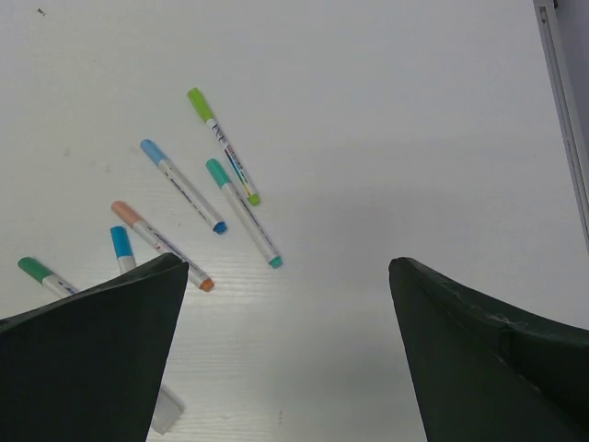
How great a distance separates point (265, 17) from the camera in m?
0.410

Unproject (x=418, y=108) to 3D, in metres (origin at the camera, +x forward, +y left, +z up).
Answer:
(0.386, -0.135, 0.118)

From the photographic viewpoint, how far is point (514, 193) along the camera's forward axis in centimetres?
36.4

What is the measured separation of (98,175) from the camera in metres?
0.355

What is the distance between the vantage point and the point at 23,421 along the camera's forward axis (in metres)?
0.064

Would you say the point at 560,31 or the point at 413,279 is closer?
the point at 413,279

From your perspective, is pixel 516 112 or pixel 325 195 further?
pixel 516 112

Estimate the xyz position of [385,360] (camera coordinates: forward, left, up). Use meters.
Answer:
(0.318, -0.082, -0.126)

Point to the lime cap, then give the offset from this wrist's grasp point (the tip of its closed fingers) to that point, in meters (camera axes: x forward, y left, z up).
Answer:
(200, 103), offset (0.221, 0.092, 0.136)

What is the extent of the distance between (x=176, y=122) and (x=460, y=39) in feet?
1.094

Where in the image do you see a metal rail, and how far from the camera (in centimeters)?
(561,110), 39.5 centimeters

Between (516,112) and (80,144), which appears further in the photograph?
(516,112)

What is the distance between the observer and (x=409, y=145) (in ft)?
1.225

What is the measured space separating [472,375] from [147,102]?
15.19 inches

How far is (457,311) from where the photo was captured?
89mm

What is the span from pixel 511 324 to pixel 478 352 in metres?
0.010

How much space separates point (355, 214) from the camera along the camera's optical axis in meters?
0.352

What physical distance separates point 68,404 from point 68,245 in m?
0.311

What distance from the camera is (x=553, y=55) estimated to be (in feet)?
1.364
